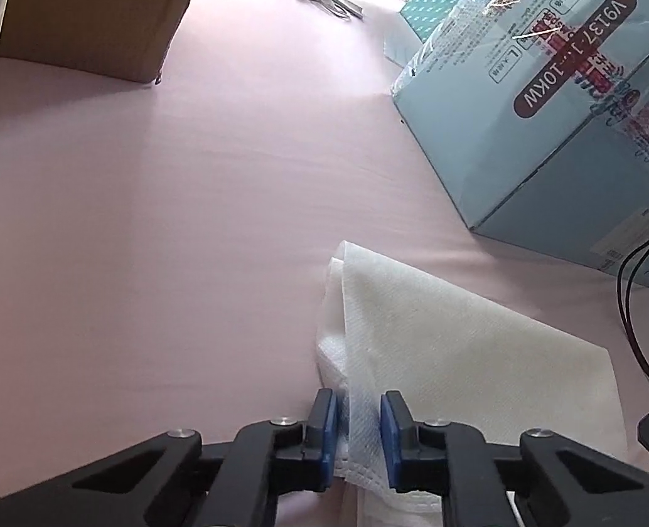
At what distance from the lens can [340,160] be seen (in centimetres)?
28.9

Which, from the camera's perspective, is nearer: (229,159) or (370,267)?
(370,267)

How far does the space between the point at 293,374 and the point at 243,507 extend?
104mm

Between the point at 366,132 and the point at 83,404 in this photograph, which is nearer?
the point at 83,404

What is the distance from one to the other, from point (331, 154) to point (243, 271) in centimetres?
12.6

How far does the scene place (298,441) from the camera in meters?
0.103

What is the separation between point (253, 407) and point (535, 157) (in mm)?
238

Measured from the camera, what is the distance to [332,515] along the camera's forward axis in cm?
13.6

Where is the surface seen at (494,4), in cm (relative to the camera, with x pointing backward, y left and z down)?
(-31.0, -12.8, -20.5)

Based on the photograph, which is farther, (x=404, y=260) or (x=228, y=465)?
(x=404, y=260)

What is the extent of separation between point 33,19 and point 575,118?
0.316 meters

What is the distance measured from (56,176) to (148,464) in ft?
0.444

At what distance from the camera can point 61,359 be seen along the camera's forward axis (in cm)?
12.7

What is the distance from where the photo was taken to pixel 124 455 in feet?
0.271

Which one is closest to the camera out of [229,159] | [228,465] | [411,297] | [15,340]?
[228,465]

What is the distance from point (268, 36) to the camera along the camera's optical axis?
36.4 cm

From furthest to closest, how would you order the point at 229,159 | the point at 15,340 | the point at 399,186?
1. the point at 399,186
2. the point at 229,159
3. the point at 15,340

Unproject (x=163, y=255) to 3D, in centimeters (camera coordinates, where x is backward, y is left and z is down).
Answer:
(-17.4, 6.2, -0.4)

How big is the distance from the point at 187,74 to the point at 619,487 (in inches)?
11.28

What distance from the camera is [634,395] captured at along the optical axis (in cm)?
32.4

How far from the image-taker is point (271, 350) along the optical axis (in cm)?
17.3

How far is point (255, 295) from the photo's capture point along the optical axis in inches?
7.32

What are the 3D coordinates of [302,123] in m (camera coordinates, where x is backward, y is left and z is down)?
(-0.295, 0.015, -0.091)
